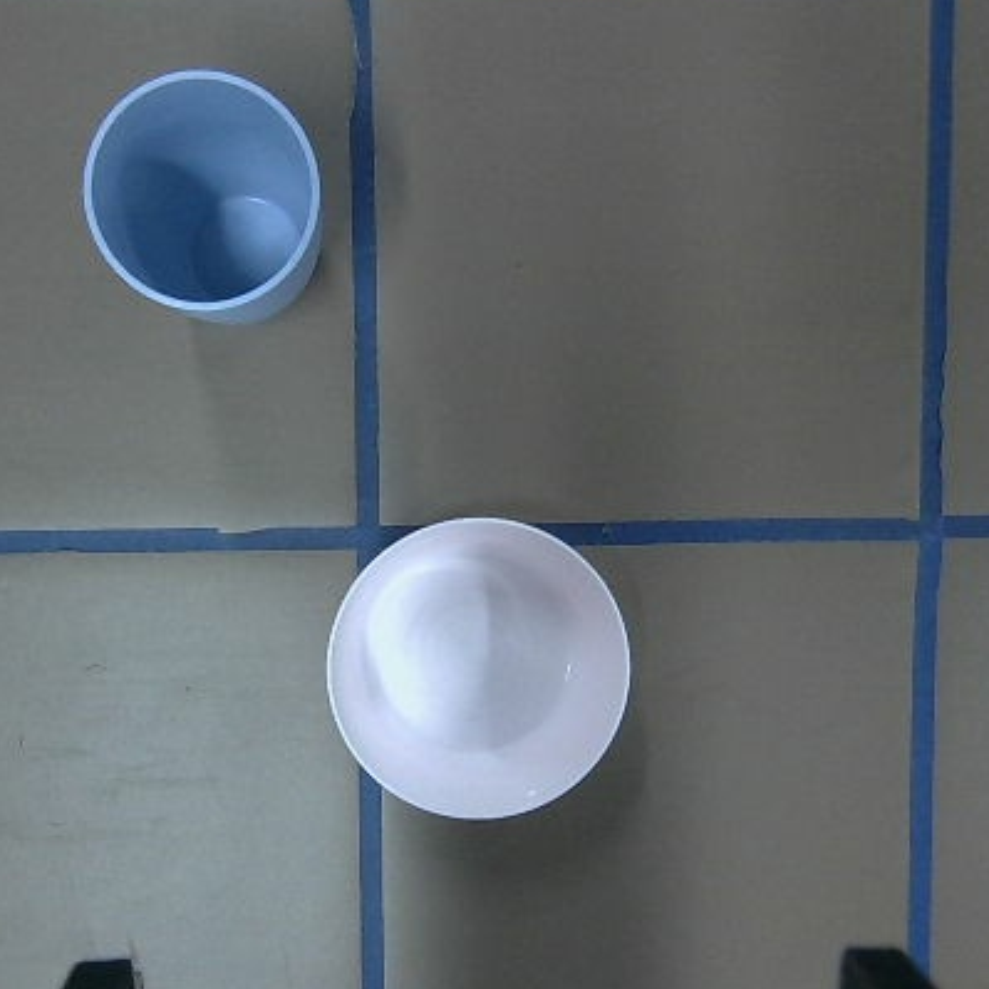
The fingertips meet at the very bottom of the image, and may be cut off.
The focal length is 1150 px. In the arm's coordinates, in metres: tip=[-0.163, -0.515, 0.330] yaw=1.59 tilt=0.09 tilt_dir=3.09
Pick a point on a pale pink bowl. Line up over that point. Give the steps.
Pale pink bowl: at (477, 670)
Going straight down, the gripper lands at: (422, 682)
Gap right in the image ≈ 0.024 m
Gap up in the image ≈ 0.005 m
Image right, in the arm's axes = (cos(yaw), sin(yaw)) = (cos(1.59), sin(1.59)) = (-0.019, 1.000)
Image up, in the arm's axes = (-sin(yaw), cos(yaw)) = (-1.000, -0.019)
Move = gap right × image right + gap up × image up = 0.024 × (-0.019, 1.000) + 0.005 × (-1.000, -0.019) = (-0.005, 0.024) m
New position = tip + move = (-0.163, -0.515) + (-0.005, 0.024) = (-0.168, -0.491) m
Length of the move = √((-0.005)² + 0.024²) = 0.025 m
Lined up before the move (within 0.02 m)? 0.025 ≥ 0.02, so no
